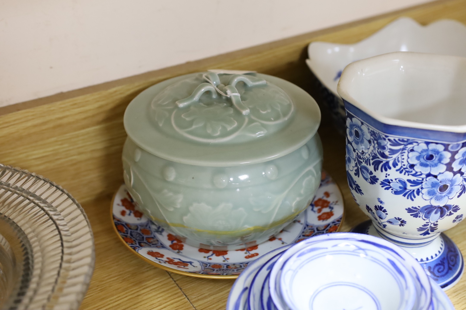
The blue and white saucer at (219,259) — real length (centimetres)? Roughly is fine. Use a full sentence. From one end to the other, the blue and white saucer at (219,259) is roughly 24 cm.
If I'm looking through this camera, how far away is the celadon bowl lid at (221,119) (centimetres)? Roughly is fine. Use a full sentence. The estimated depth of the celadon bowl lid at (221,119) from the camera is 64 cm.
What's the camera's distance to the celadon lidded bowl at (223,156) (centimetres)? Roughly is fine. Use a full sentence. From the viewpoint of this photo, the celadon lidded bowl at (223,156) is 61 cm away.
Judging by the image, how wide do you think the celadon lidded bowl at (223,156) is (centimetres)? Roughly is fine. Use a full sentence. Edge to edge, the celadon lidded bowl at (223,156) spans 20 cm.
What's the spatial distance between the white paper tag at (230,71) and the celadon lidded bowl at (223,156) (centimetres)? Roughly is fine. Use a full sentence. Taking depth into account, the white paper tag at (230,71) and the celadon lidded bowl at (223,156) are 15 cm apart.
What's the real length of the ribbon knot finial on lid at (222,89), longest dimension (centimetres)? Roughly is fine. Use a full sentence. The estimated length of the ribbon knot finial on lid at (222,89) is 10 cm.
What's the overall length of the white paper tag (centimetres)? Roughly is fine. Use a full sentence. The actual length of the white paper tag is close to 5 cm.
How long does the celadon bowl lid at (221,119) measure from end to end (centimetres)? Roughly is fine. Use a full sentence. At its longest, the celadon bowl lid at (221,119) measures roughly 20 cm.
